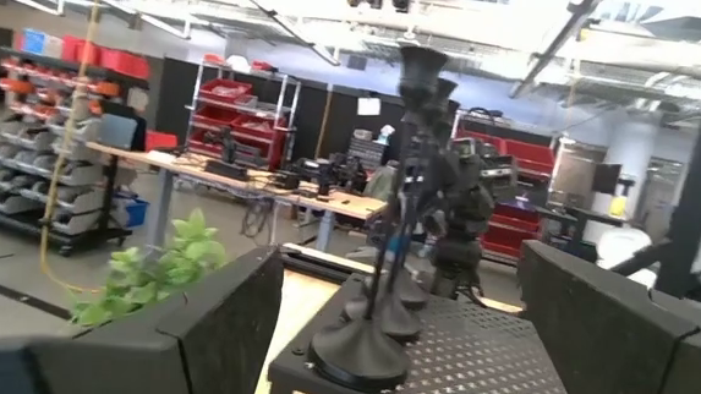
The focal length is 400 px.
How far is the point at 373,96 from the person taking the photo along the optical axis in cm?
493.7

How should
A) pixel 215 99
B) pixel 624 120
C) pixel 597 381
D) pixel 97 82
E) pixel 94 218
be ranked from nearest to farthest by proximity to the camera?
1. pixel 597 381
2. pixel 97 82
3. pixel 94 218
4. pixel 624 120
5. pixel 215 99

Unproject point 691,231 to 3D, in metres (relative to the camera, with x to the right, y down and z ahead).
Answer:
(0.565, 0.058, 0.622)

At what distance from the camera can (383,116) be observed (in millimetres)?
4853

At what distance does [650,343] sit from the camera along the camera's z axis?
0.061 m

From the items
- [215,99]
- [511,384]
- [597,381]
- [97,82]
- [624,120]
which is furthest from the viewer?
[215,99]

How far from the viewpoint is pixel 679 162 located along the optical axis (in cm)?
403.3

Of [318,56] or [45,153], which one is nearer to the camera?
[45,153]

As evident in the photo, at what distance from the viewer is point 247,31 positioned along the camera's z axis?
4990 mm

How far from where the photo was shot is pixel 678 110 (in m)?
4.032

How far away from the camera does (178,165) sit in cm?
235.2

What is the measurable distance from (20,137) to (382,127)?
3.396 metres

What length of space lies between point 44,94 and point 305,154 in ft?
8.824

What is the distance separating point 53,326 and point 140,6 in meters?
4.324

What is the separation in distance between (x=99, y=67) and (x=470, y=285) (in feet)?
8.971

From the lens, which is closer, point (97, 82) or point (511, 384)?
point (511, 384)

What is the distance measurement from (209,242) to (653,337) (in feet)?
1.220

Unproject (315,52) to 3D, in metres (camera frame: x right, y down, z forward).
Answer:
(-0.442, -1.833, 4.999)

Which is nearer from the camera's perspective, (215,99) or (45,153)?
(45,153)

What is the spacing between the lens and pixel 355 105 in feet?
15.994

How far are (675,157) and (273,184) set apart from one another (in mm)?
4305

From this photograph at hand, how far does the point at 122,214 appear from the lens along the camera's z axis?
310.7 cm

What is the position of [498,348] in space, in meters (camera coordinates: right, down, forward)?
(0.127, 0.130, 0.335)
